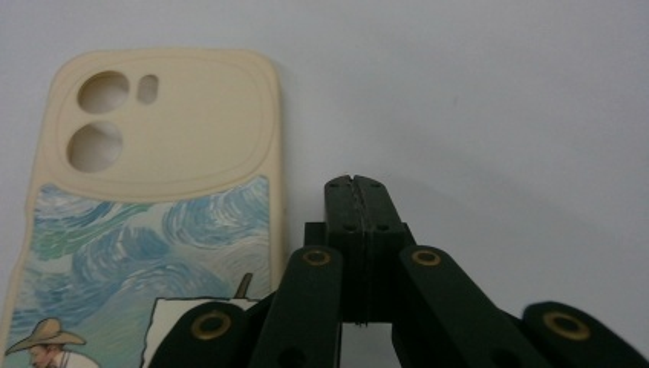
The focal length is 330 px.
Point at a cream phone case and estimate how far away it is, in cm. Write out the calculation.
Pixel: (144, 190)
Opposite edges: (26, 208), (283, 208)
Apparent size = 283 - 26 = 257 px
Physical size: about 8.1 cm
Distance = focal length * physical size / apparent size = 330 * 8.1 / 257 = 10.4 cm
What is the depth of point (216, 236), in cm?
10.4
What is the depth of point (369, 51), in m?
0.142
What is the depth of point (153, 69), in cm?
12.3
